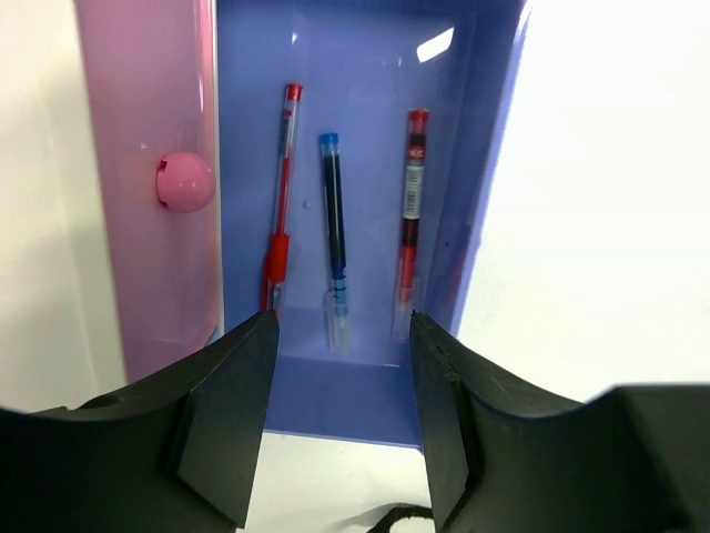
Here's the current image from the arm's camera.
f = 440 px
What's the sideways correction so the jaws line up with the pink container @ (145, 268)? Roughly is fine. Don't use digits. Left six centimetres.
camera to the pink container @ (145, 268) distance pls
Roughly is fine. Don't use digits. Thirteen centimetres.
Compute the distance along the gripper's forward axis from the finger tips to the blue container @ (366, 383). Roughly is fine. Don't use digits. Four centimetres.
